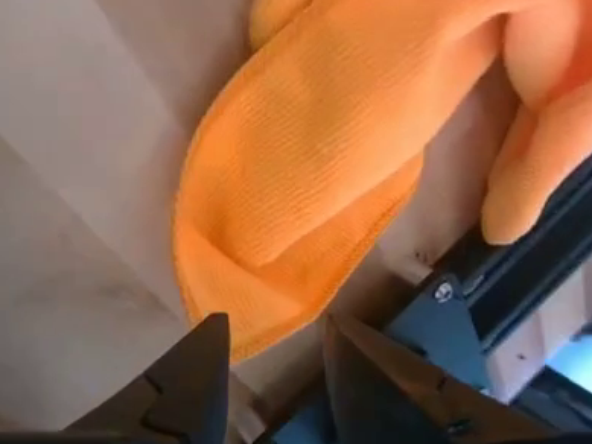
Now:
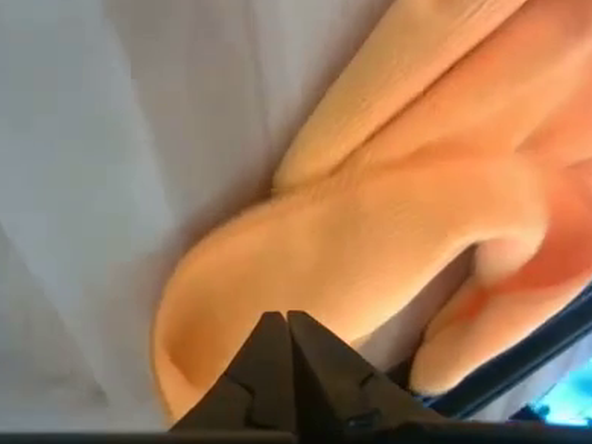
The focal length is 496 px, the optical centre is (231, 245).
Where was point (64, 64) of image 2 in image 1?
out of view
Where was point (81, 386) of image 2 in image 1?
[138, 297]
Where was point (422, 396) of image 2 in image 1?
[505, 250]
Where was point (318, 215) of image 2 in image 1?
[302, 52]
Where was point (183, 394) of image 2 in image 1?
[228, 273]
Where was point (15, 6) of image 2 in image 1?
out of view
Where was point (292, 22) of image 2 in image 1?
out of view
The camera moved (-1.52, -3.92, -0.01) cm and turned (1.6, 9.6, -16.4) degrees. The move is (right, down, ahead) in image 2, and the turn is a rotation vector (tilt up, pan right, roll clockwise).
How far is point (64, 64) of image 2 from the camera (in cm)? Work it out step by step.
Match in image 1: out of view, so can't triangulate
Estimated depth ~ 11.2 cm
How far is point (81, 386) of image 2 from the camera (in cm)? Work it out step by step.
Match in image 1: (138, 297)
Lens distortion: small
Corrected for the turn = (138, 297) rotated by (-1.6, -9.6, 16.4) degrees = (35, 272)
Parallax in y = 272 - 386 = -114 px
Pixels from centre = 272 - 245 = 27 px
Depth = (focal length * move down - pixels from centre * move ahead) / parallax = (496 * (-3.92) - 27 * (-0.01)) / (-114) = (-1944.32 - (-0.27)) / (-114) = -1944.05 / (-114) = 17.1 cm
